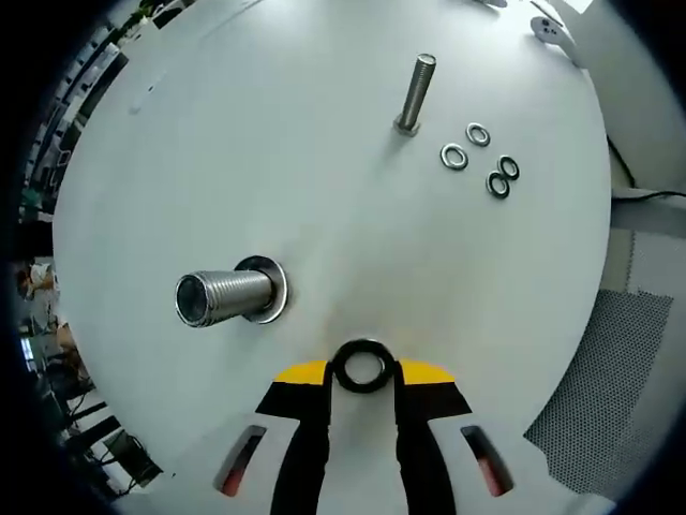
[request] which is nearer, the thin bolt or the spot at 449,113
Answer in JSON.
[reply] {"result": "thin bolt"}
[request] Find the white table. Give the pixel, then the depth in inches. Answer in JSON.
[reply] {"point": [214, 140], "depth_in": 5.0}
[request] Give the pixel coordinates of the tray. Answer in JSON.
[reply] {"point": null}
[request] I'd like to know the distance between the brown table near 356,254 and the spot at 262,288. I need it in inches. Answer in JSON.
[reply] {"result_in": null}
